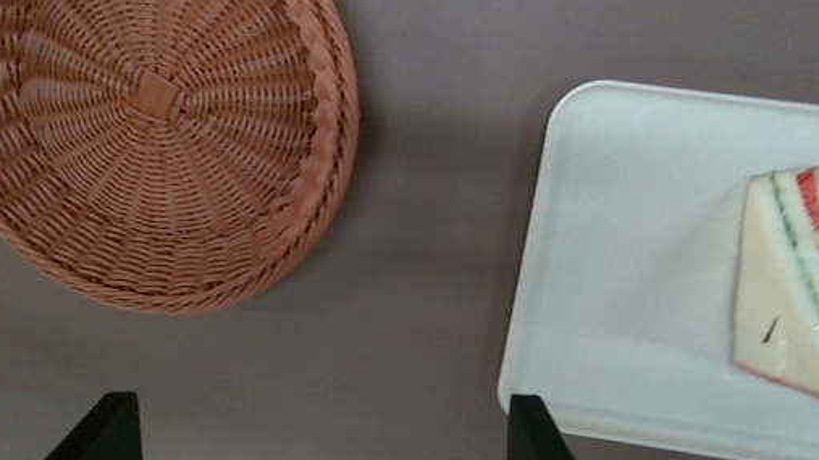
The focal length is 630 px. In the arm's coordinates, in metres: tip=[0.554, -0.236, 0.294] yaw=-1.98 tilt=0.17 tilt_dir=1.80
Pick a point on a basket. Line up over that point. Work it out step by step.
Basket: at (142, 83)
Spot straight below the gripper: (412, 166)
Gap right in the picture ≈ -0.189 m
Gap up in the picture ≈ 0.059 m
Picture right, in the arm's axes = (cos(yaw), sin(yaw)) = (cos(-1.98), sin(-1.98)) = (-0.398, -0.917)
Picture up, in the arm's axes = (-sin(yaw), cos(yaw)) = (0.917, -0.398)
Move = gap right · picture right + gap up · picture up = -0.189 · (-0.398, -0.917) + 0.059 · (0.917, -0.398) = (0.129, 0.150) m
Goal = tip + move = (0.554, -0.236) + (0.129, 0.150) = (0.683, -0.086) m
Distance to move = √(0.129² + 0.150²) = 0.198 m
Lined up before the move (within 0.02 m)? 0.198 ≥ 0.02, so no
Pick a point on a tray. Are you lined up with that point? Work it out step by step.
Tray: at (621, 313)
Spot straight below the gripper: (412, 166)
Gap right in the picture ≈ 0.152 m
Gap up in the picture ≈ -0.107 m
Picture right, in the arm's axes = (cos(yaw), sin(yaw)) = (cos(-1.98), sin(-1.98)) = (-0.398, -0.917)
Picture up, in the arm's axes = (-sin(yaw), cos(yaw)) = (0.917, -0.398)
Move = gap right · picture right + gap up · picture up = 0.152 · (-0.398, -0.917) + (-0.107) · (0.917, -0.398) = (-0.159, -0.097) m
Goal = tip + move = (0.554, -0.236) + (-0.159, -0.097) = (0.395, -0.333) m
Distance to move = √((-0.159)² + (-0.097)²) = 0.186 m
Lined up (within 0.02 m)? 0.186 ≥ 0.02, so no
